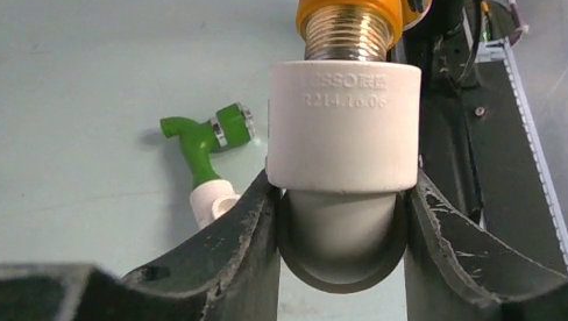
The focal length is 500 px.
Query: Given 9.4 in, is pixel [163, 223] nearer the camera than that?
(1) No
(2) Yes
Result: (1)
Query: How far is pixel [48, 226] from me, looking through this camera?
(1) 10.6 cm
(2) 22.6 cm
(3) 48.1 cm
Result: (3)
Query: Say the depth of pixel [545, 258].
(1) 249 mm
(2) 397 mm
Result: (2)
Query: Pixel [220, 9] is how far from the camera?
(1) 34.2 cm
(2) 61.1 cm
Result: (2)
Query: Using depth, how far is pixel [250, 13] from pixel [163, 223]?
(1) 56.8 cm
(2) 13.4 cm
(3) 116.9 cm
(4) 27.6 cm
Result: (4)
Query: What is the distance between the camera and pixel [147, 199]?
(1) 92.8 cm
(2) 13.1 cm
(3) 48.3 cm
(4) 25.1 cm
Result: (3)
